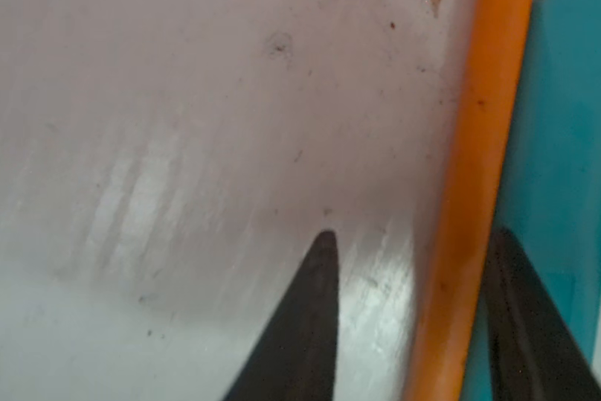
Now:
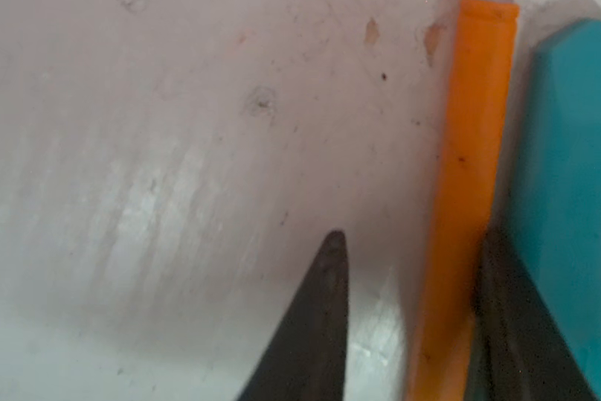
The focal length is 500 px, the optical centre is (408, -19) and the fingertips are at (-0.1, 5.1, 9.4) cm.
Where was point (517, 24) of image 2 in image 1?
out of view
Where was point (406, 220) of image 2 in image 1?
[411, 160]
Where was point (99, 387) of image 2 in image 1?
[107, 339]
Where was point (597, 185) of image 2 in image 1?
[584, 127]
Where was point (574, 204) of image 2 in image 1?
[563, 143]
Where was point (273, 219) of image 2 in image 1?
[287, 157]
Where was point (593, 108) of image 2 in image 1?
[582, 58]
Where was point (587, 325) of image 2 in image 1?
[575, 254]
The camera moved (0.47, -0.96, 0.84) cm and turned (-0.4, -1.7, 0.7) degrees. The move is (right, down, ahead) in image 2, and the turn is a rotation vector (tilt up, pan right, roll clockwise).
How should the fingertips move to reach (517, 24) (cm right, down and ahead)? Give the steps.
In image 1: out of view, so can't triangulate
Depth: about 10.4 cm
Right of the camera = (x - centre x) * depth / focal length = (517 - 408) * 10.4 / 500 = 2.3 cm
Down from the camera = (y - centre y) * depth / focal length = (24 - (-19)) * 10.4 / 500 = 0.9 cm
Offset = (right, down, depth) - fingertips = (2.3, 0.9, 10.4) - (-0.1, 5.1, 9.4) = (2.4, -4.2, 1.0) cm
Between the fingers? no
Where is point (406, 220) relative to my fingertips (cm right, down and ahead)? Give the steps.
In image 1: (411, 160)
Lens distortion: small
Without the rotation = (411, 160) rotated by (0.4, 1.7, -0.7) degrees = (428, 156)
Disparity in y = 156 - 220 = -64 px
Pixels from centre = 156 - (-19) = 175 px
Depth = (focal length * move down - pixels from centre * move ahead) / disparity = (500 * (-0.96) - 175 * 0.84) / (-64) = (-480 - 147) / (-64) = -627 / (-64) = 9.8 cm
Right of the camera: about 0.0 cm
Down from the camera: about 4.4 cm
Offset = (right, down, depth) - fingertips = (0.0, 4.4, 9.8) - (-0.1, 5.1, 9.4) = (0.1, -0.7, 0.4) cm
Between the fingers? maybe
